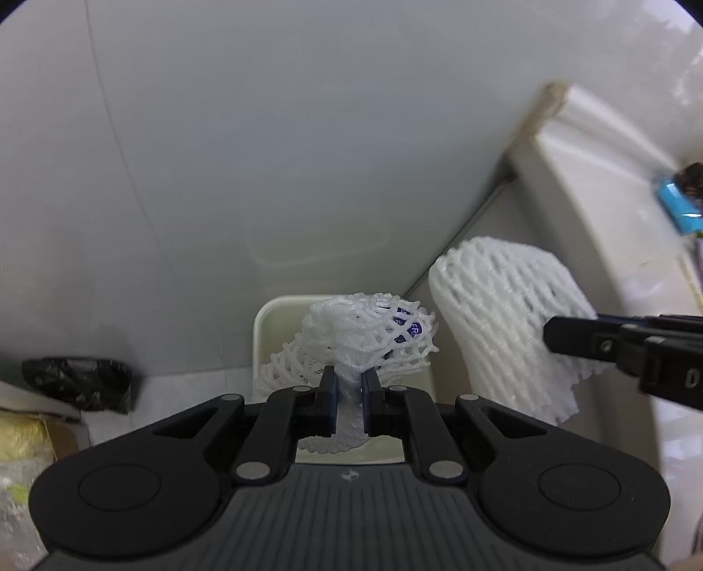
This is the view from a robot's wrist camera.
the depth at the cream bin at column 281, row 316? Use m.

About 0.419 metres

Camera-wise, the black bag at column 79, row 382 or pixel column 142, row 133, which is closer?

Pixel column 142, row 133

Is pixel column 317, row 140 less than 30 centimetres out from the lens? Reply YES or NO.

YES

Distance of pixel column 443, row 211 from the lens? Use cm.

About 32.5 centimetres

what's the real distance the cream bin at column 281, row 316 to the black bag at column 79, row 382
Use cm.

About 56.9 centimetres

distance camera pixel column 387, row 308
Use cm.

About 16.3 centimetres

